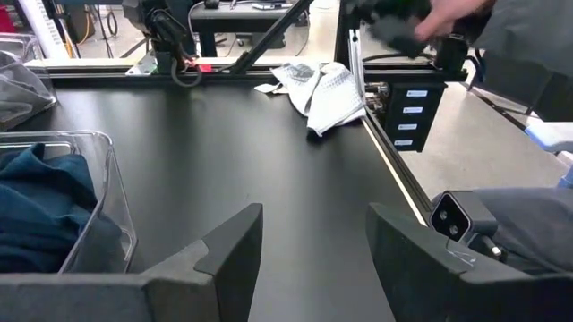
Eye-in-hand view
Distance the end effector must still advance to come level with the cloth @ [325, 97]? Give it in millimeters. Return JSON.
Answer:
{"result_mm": 402}
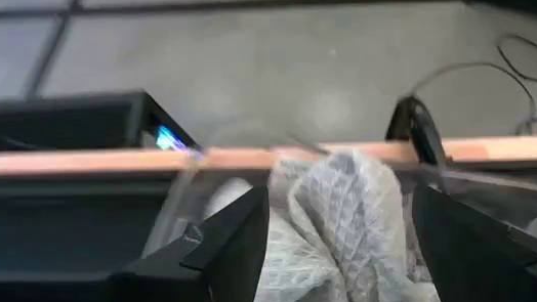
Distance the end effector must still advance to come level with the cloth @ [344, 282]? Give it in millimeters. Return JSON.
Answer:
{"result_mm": 21}
